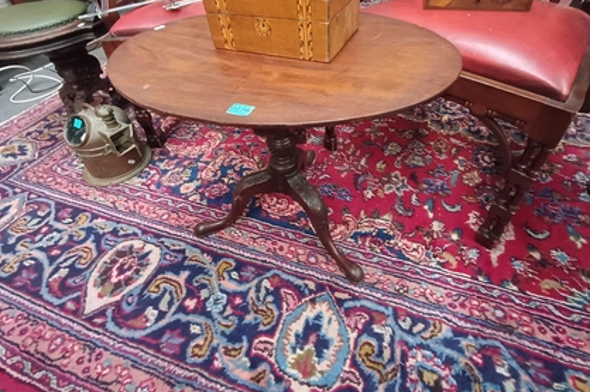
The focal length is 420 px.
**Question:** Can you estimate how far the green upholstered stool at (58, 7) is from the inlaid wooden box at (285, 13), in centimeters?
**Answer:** 113.5 cm

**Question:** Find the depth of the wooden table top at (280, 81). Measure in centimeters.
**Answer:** 87.8 cm

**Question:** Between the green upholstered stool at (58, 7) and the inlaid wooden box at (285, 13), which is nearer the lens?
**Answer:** The inlaid wooden box

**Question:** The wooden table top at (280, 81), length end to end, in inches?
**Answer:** 28.9 in

